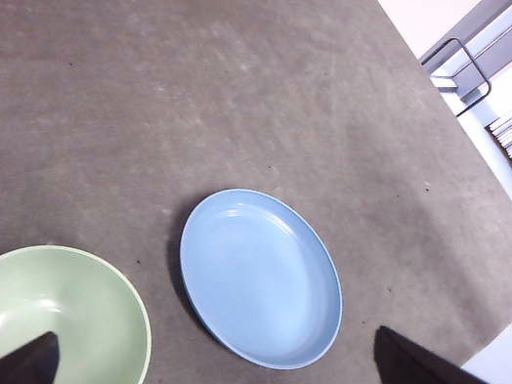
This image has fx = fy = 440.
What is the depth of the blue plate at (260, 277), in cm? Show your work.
True size ≈ 19.7 cm
Edge pixels: (205, 197), (314, 361)
Apparent size = √((314 - 205)² + (361 - 197)²) = 197 px
Depth = focal length × true size / apparent size = 440 × 19.7 / 197 = 44.0 cm
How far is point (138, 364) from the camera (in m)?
0.339
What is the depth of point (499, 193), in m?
0.897
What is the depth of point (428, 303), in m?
0.616
